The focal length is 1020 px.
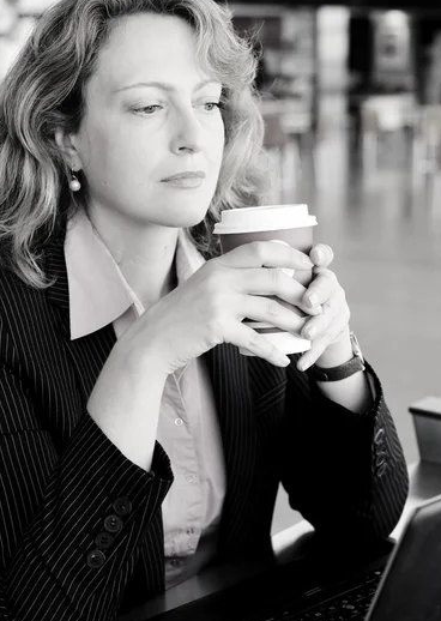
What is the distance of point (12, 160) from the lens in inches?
57.7

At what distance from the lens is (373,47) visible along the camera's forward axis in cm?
2138

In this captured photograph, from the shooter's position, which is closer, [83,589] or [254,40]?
[83,589]

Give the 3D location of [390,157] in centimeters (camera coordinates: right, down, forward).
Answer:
(267, -240, 1600)

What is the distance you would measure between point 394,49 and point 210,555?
842 inches

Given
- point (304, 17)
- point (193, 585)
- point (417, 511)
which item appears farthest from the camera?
point (304, 17)

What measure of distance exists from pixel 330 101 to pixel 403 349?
16.2 m

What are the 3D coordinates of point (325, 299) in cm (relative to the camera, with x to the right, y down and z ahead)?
(11, -1, 106)

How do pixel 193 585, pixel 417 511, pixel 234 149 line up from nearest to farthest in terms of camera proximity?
1. pixel 417 511
2. pixel 193 585
3. pixel 234 149

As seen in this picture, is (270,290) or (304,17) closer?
(270,290)

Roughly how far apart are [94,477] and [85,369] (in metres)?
0.26

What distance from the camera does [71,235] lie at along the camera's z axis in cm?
144

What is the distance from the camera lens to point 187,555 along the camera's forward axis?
138 cm

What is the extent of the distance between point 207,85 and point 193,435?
1.56 ft

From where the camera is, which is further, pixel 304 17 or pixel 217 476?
pixel 304 17

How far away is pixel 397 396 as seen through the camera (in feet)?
14.9

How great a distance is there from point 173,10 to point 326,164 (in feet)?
45.5

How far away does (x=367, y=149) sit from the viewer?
1625 cm

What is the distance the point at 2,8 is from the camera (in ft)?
41.9

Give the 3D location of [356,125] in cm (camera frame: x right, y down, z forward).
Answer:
(261, -355, 1953)

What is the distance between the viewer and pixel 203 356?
1458 millimetres

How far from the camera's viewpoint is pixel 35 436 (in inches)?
48.3

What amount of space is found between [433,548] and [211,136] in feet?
2.20
